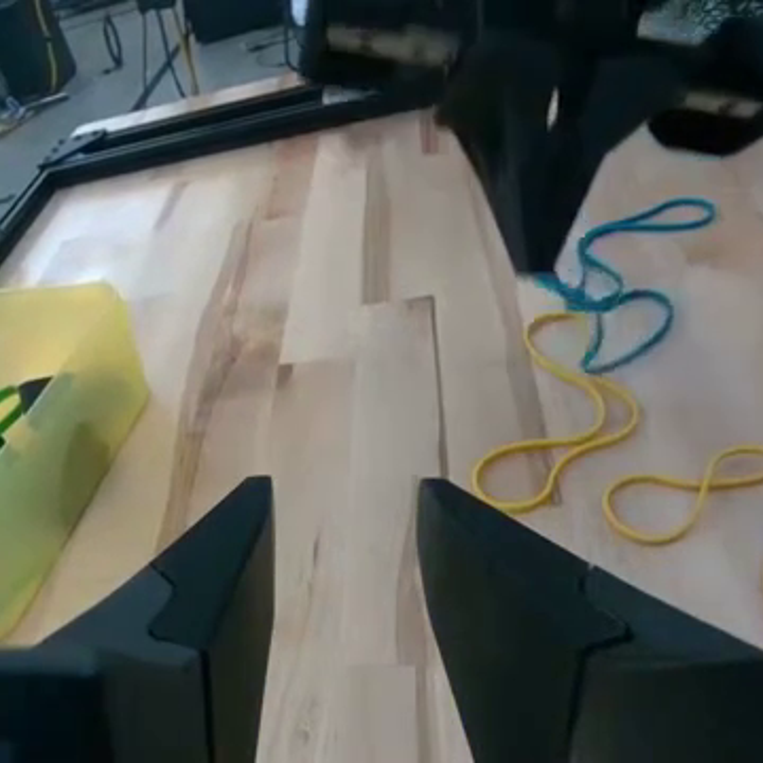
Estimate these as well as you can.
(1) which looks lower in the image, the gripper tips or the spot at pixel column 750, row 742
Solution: The spot at pixel column 750, row 742
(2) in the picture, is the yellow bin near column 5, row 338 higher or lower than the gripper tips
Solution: Higher
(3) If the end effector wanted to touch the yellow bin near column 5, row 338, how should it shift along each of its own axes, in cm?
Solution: 17.9 left, 5.6 down and 29.8 forward
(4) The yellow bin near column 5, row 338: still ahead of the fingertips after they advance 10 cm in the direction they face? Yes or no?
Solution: Yes
